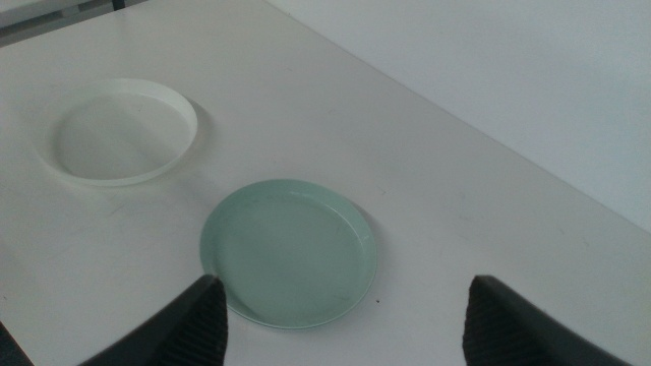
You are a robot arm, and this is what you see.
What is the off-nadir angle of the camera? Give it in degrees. ~41 degrees
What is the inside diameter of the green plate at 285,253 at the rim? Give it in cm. ~17.3 centimeters
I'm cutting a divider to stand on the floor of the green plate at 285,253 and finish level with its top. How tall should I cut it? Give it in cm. ~1.3 centimeters
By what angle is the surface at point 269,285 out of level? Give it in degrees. ~1 degree
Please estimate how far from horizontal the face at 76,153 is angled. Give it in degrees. ~0 degrees
